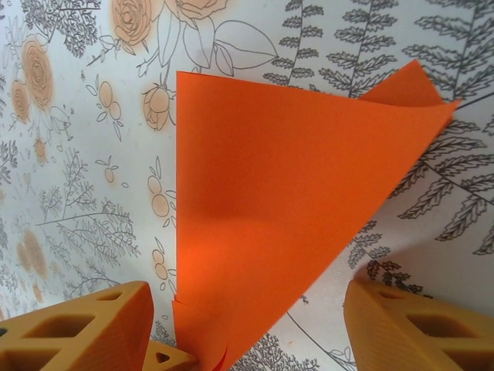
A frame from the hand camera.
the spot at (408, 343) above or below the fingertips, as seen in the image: below
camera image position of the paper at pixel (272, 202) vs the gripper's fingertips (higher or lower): higher
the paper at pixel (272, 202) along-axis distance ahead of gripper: 0.7in
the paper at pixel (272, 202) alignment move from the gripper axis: 0.3in to the right, 0.9in up
